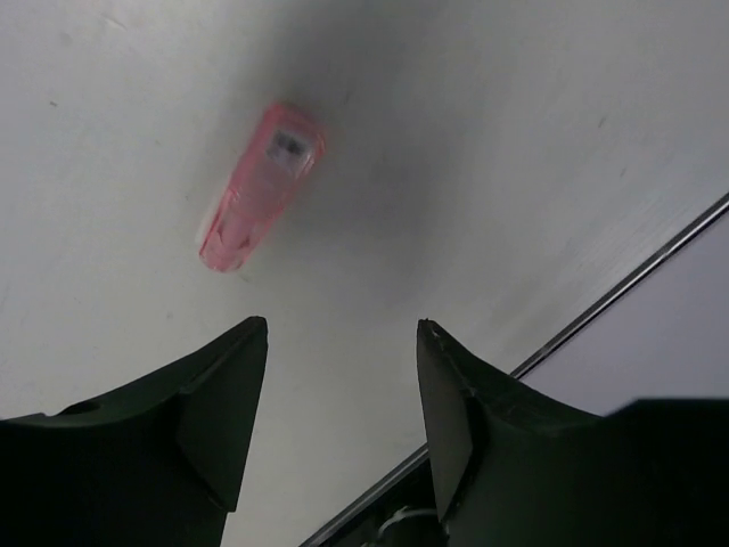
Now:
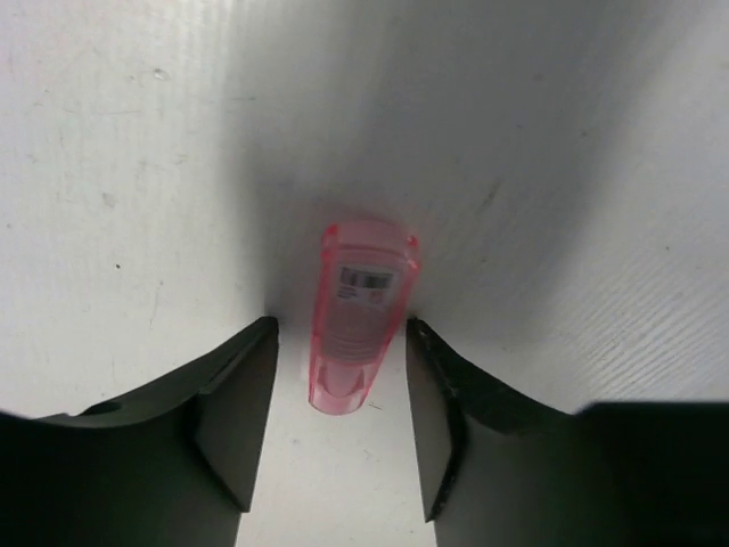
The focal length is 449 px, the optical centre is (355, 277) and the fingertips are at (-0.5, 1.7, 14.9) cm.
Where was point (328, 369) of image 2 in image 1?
[228, 220]
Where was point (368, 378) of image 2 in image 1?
[255, 238]
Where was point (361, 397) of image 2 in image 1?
[244, 256]
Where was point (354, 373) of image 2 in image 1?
[247, 228]
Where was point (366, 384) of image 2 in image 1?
[251, 244]
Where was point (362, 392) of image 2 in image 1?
[246, 251]
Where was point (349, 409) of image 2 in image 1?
[230, 266]
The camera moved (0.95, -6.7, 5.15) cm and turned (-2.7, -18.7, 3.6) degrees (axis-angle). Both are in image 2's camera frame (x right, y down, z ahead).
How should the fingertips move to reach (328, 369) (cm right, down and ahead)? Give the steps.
Match in image 1: (228, 220)
Lens distortion: small
Without the rotation = (228, 220) rotated by (2.7, 18.7, -3.6) degrees = (374, 204)
Shift in y = 204 - 369 = -165 px
Pixels from centre = 204 - 277 = -73 px
Depth = (focal length * move down - pixels from centre * move ahead) / shift = (449 * (-6.7) - (-73) * 5.15) / (-165) = (-3008.3 - (-375.95)) / (-165) = -2632.35 / (-165) = 16.0 cm
Right of the camera = (x - centre x) * depth / focal length = (328 - 355) * 16.0 / 449 = -1.0 cm
Down from the camera = (y - centre y) * depth / focal length = (369 - 277) * 16.0 / 449 = 3.3 cm
Offset = (right, down, depth) - fingertips = (-1.0, 3.3, 16.0) - (-0.5, 1.7, 14.9) = (-0.5, 1.6, 1.1) cm
Between the fingers? maybe
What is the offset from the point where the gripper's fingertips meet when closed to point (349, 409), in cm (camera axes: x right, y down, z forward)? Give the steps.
Match in image 1: (230, 266)
Lens distortion: small
Without the rotation = (230, 266) rotated by (2.7, 18.7, -3.6) degrees = (378, 248)
Shift in y = 248 - 409 = -161 px
Pixels from centre = 248 - 277 = -29 px
Depth = (focal length * move down - pixels from centre * move ahead) / shift = (449 * (-6.7) - (-29) * 5.15) / (-161) = (-3008.3 - (-149.35)) / (-161) = -2858.95 / (-161) = 17.8 cm
Right of the camera = (x - centre x) * depth / focal length = (349 - 355) * 17.8 / 449 = -0.2 cm
Down from the camera = (y - centre y) * depth / focal length = (409 - 277) * 17.8 / 449 = 5.2 cm
Offset = (right, down, depth) - fingertips = (-0.2, 5.2, 17.8) - (-0.5, 1.7, 14.9) = (0.3, 3.5, 2.9) cm
Between the fingers? no
